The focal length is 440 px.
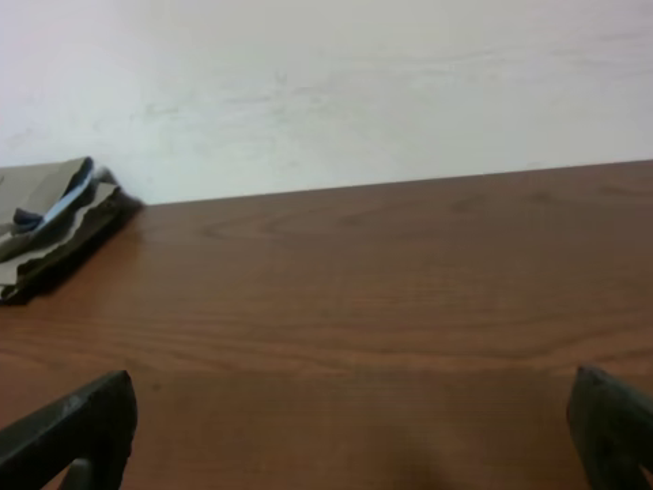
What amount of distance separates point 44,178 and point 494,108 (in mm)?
599

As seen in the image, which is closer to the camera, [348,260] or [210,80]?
[348,260]

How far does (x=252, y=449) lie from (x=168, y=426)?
0.073 m

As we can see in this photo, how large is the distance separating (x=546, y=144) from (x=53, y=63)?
26.31 inches

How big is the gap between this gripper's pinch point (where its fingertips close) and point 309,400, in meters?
0.237

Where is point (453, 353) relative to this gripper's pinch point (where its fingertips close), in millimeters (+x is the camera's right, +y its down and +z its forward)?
(91, 47, 233)

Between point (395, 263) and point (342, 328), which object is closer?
point (342, 328)

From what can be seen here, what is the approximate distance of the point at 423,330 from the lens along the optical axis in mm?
356

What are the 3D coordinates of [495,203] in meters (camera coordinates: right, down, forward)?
(0.200, -0.049, 0.510)

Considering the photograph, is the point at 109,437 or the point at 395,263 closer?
the point at 109,437

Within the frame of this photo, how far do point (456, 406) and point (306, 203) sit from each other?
38.5 centimetres

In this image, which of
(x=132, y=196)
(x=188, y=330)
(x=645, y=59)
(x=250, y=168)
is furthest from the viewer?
(x=132, y=196)

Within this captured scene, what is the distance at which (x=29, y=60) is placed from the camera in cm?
62.8

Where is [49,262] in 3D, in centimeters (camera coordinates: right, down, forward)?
(-33.5, 2.1, 54.9)

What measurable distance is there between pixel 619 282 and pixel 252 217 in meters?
0.437

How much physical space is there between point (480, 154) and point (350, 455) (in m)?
0.421

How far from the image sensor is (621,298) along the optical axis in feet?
1.109

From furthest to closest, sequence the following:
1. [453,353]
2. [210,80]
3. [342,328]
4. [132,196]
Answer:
[132,196], [210,80], [342,328], [453,353]

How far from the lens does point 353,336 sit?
0.365m

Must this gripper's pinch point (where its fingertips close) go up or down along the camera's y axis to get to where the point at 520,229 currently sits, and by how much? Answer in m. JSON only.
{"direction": "up", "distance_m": 0.051}

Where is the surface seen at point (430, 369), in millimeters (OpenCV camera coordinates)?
(76, 91, 318)

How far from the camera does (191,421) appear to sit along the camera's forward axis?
324 millimetres

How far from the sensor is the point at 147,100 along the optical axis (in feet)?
2.048

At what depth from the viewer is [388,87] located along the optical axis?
0.542 m

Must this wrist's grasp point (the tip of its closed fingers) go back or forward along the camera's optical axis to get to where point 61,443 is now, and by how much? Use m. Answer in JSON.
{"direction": "back", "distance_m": 0.021}

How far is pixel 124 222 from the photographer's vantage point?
69.1cm

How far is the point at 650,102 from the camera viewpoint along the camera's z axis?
1.592ft
